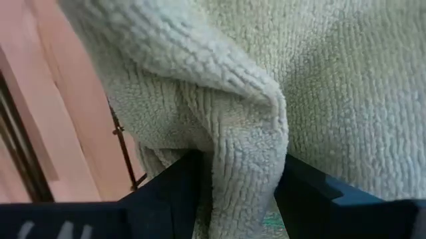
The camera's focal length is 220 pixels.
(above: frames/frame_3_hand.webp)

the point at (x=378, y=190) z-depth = 99 millimeters
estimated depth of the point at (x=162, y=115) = 84 millimeters
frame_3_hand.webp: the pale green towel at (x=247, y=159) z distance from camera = 76 millimeters
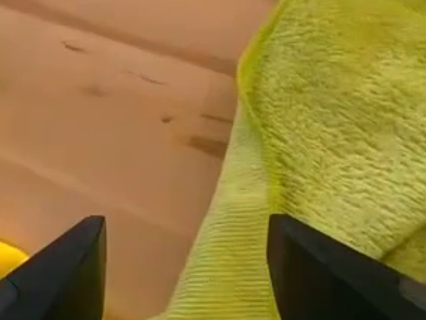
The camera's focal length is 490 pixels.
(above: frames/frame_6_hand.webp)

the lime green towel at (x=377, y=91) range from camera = 234 millimeters
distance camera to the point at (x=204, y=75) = 266 millimeters
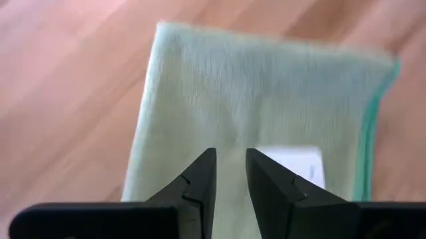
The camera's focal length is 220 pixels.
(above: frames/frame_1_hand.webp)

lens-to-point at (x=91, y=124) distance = 187 millimeters
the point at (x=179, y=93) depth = 189 millimeters
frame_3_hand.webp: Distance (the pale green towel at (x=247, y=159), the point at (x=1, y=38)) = 228 millimeters
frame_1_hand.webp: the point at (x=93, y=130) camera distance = 186 millimeters
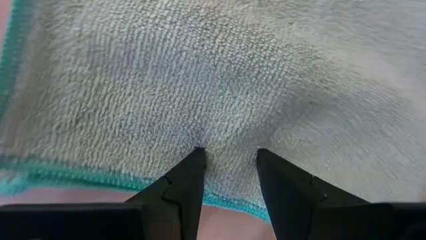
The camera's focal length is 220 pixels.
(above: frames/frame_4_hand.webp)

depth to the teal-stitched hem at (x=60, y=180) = 98 millimeters
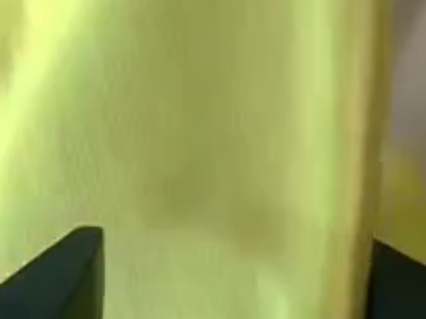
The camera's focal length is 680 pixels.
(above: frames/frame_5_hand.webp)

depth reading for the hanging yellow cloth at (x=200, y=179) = 142 millimeters
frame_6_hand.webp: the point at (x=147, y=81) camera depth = 269 millimeters
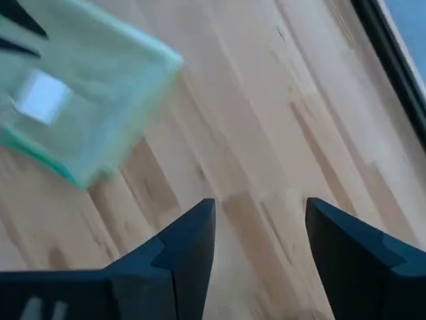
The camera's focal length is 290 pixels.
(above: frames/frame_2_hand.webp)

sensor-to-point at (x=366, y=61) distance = 367 millimeters
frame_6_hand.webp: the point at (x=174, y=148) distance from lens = 258 millimeters
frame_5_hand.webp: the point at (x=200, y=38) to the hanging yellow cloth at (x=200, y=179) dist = 29 millimeters
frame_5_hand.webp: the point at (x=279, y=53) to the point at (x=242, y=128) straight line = 17 millimeters
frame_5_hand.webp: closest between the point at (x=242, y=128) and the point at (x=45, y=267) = the point at (x=45, y=267)
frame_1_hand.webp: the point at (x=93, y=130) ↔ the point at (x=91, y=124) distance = 6 millimeters
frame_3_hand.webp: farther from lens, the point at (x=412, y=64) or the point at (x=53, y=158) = the point at (x=53, y=158)
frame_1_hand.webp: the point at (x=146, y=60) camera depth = 195 millimeters
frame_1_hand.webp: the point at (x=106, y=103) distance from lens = 189 millimeters
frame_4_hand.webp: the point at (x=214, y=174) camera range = 109 millimeters
